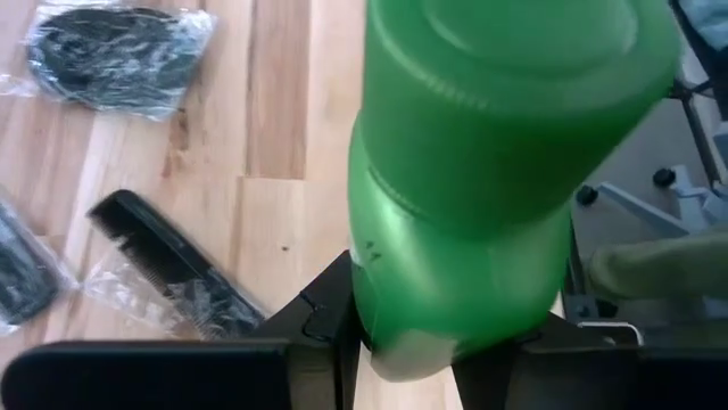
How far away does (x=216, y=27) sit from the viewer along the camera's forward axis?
0.27 metres

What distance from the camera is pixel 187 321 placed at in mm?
204

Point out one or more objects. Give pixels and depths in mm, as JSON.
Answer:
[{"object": "small green bottle", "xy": [489, 171], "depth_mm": 44}]

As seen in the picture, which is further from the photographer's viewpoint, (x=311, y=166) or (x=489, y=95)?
(x=311, y=166)

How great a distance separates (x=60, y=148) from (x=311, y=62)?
170 mm

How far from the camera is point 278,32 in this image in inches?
10.96

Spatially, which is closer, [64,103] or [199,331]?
[199,331]

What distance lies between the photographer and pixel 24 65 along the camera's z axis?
0.23 m

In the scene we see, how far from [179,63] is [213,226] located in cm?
11.4

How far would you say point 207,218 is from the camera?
0.736 feet

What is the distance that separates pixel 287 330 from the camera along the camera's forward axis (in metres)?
0.06

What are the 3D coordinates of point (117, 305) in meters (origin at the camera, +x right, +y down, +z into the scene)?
(-0.135, 0.053, 0.199)

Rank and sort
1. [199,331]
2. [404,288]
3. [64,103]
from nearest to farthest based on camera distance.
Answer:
1. [404,288]
2. [199,331]
3. [64,103]

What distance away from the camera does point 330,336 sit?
0.06m

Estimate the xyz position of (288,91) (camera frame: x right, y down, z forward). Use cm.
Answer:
(-5.6, -8.4, 26.4)

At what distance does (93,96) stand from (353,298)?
0.24m

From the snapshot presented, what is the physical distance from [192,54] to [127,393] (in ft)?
0.86

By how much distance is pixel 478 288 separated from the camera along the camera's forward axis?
5.3 centimetres
